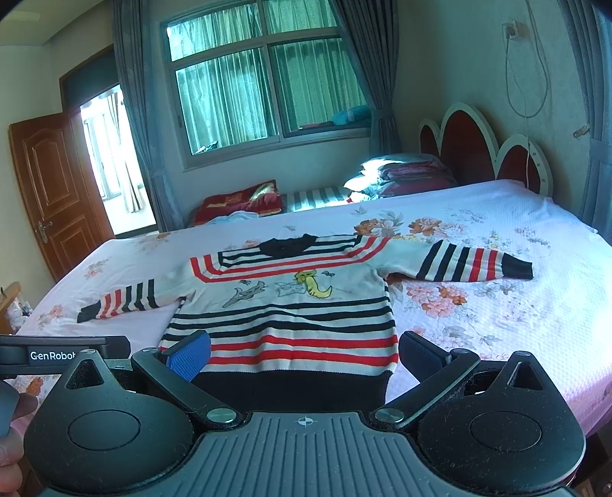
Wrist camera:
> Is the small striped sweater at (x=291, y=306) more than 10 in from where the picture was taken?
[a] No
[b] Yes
[b] Yes
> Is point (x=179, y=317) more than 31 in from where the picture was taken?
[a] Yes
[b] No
[b] No
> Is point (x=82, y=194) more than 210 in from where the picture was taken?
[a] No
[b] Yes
[a] No
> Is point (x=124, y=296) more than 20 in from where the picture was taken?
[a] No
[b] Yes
[b] Yes
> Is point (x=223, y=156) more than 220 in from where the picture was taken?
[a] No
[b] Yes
[a] No
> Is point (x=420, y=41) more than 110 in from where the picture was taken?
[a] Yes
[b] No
[b] No
